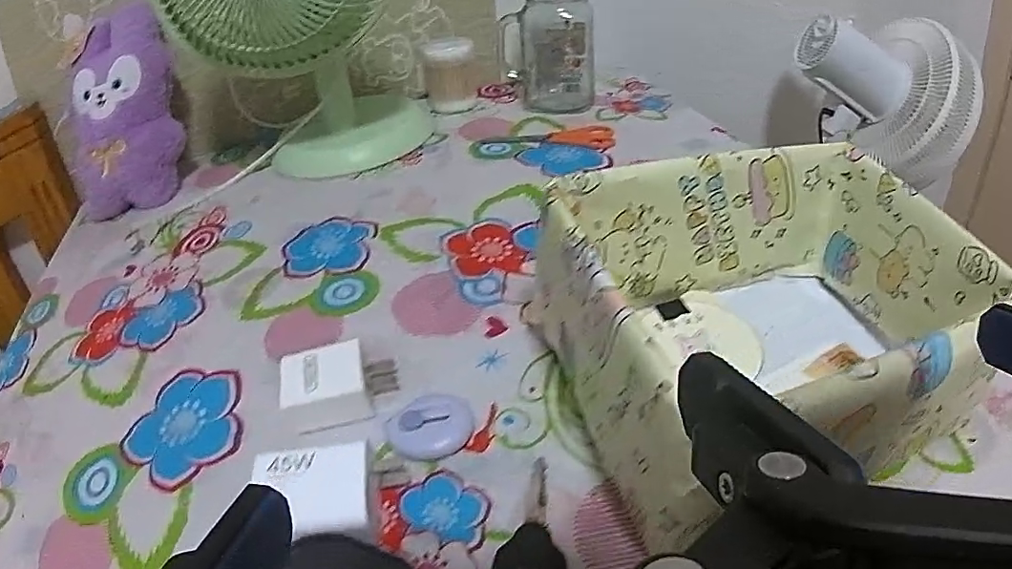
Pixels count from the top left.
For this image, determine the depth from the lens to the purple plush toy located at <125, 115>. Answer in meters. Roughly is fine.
0.46 m

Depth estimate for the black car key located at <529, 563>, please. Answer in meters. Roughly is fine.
0.23 m

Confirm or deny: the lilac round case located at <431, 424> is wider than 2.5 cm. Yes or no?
Yes

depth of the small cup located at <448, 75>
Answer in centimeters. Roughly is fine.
59 cm

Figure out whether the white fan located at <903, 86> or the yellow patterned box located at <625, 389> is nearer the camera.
The yellow patterned box

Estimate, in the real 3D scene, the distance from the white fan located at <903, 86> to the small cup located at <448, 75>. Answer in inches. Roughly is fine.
24 in

